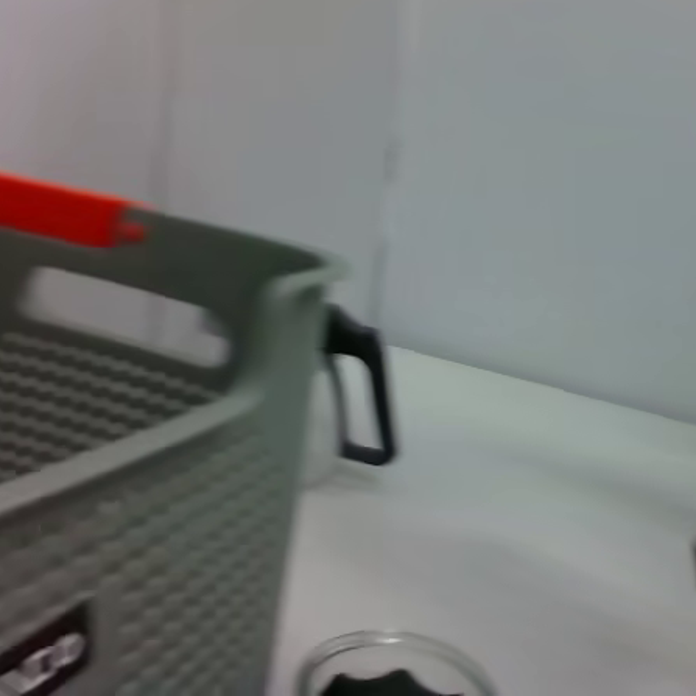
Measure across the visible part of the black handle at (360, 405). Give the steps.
Physical size ≈ 10.2 cm
Edge pixels: (349, 317), (369, 465)
Size in the image = √((369 - 349)² + (465 - 317)²) = 149 px
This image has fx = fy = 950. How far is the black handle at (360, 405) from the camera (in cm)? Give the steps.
Distance = focal length · physical size / size in the image = 950 · 10.2 / 149 = 65.0 cm
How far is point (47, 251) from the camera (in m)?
0.441
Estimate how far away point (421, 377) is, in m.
0.916
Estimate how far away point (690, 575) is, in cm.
59.7
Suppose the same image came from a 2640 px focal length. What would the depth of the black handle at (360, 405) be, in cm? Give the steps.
Distance = focal length · physical size / size in the image = 2640 · 10.2 / 149 = 180.7 cm
